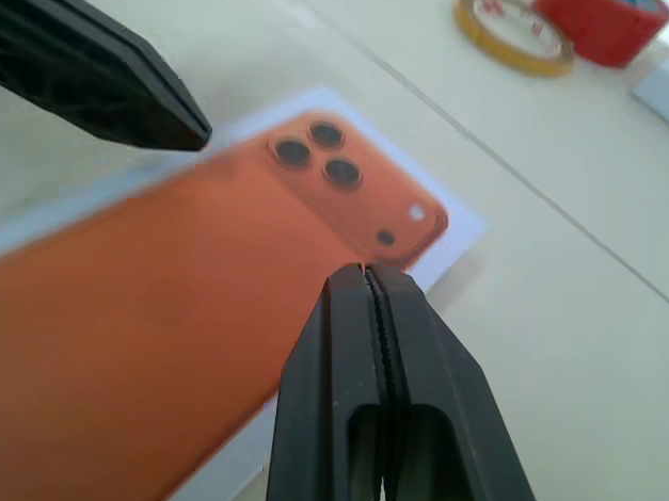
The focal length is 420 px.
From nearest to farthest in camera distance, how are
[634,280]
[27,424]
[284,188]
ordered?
[27,424], [284,188], [634,280]

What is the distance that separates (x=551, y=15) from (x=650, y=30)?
82mm

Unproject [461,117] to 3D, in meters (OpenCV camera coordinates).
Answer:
(0.077, -0.081, 0.258)

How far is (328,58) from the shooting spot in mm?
253

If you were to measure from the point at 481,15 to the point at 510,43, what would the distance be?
0.04 meters

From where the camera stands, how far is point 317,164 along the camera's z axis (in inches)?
6.54

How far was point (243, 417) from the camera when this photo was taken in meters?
0.10

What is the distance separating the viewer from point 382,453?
0.06 m

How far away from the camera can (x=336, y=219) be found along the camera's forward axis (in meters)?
0.15

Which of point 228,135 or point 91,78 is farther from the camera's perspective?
point 228,135

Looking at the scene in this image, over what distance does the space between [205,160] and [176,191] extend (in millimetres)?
23

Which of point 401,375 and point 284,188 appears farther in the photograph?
point 284,188

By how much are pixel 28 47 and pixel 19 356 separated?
7.4 centimetres

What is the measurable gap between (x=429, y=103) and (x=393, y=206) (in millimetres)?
122

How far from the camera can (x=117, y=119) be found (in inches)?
4.71

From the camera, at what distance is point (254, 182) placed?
0.14 metres

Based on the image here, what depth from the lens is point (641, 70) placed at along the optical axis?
0.39 m

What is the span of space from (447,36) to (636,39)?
0.18 meters

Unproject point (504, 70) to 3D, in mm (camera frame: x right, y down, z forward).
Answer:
(125, -132, 310)

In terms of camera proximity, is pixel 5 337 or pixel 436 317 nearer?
pixel 436 317

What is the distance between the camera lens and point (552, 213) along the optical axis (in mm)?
230

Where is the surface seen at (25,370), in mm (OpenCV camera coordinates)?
(-70, 27, 93)

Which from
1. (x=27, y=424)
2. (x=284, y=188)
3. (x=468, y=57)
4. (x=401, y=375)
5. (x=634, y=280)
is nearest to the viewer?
(x=401, y=375)
